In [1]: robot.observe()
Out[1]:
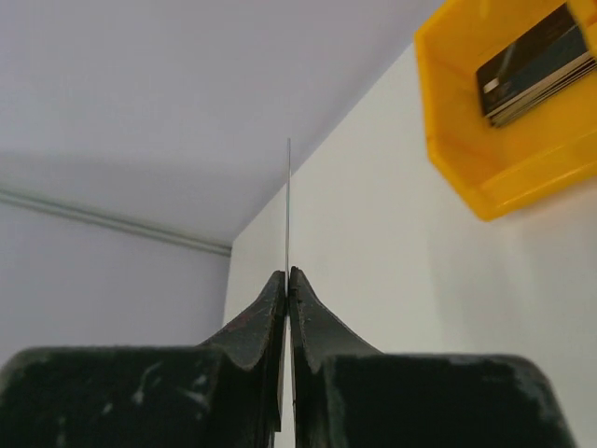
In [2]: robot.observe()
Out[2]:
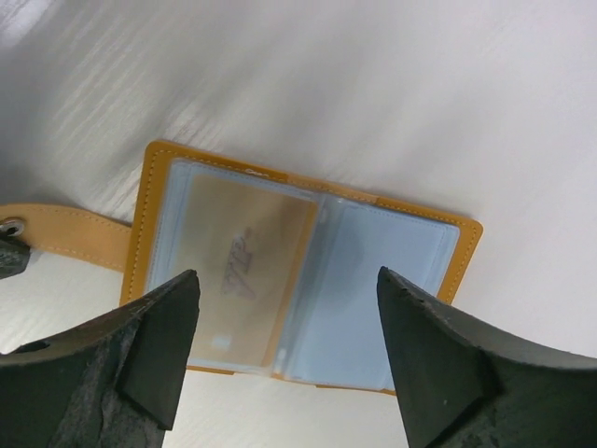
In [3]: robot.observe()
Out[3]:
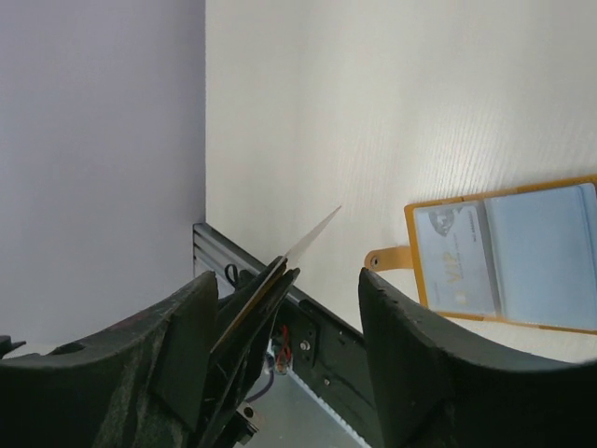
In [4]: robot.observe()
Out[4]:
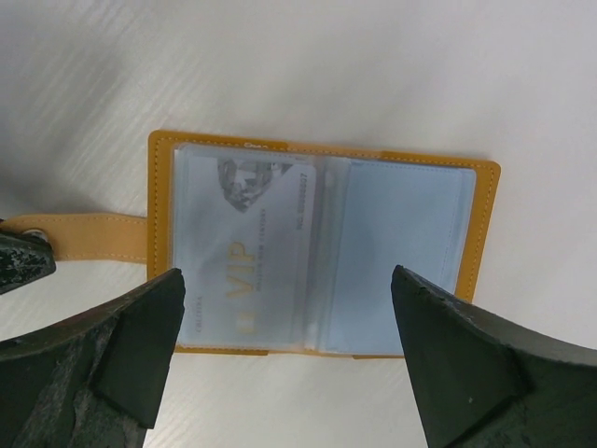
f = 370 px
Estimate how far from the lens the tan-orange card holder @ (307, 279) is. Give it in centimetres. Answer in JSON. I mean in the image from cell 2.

{"answer_cm": 17.0}

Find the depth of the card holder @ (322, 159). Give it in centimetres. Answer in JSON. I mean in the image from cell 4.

{"answer_cm": 16.3}

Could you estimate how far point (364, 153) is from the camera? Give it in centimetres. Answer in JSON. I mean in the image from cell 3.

{"answer_cm": 37.2}

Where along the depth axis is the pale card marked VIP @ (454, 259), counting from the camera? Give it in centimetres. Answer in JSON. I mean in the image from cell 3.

{"answer_cm": 30.3}

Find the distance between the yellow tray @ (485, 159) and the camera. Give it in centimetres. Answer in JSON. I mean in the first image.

{"answer_cm": 29.1}

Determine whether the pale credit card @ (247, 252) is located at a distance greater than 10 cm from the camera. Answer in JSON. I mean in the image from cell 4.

{"answer": true}

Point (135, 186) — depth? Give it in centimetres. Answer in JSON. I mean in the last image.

{"answer_cm": 15.9}

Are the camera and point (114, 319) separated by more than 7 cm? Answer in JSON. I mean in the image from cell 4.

{"answer": true}

